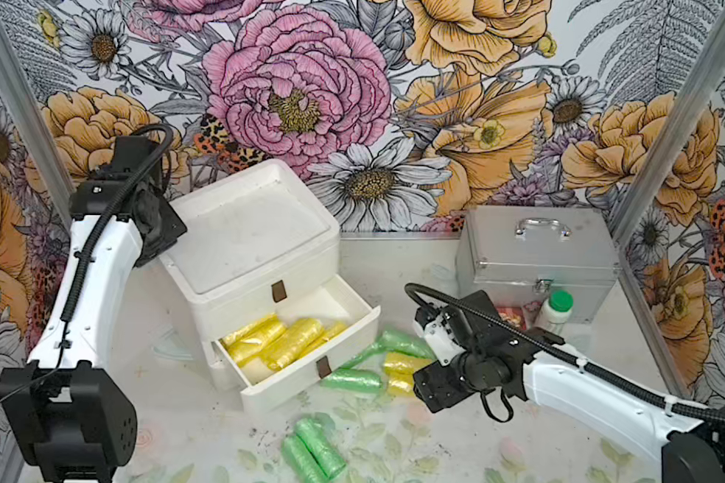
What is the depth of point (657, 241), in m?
1.14
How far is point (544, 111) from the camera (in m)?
1.05
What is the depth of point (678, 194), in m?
1.08
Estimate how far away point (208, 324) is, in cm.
84.7
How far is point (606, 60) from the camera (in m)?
0.97
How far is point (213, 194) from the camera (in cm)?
93.1
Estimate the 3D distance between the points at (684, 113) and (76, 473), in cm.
113.6
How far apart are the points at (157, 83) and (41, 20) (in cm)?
19.7
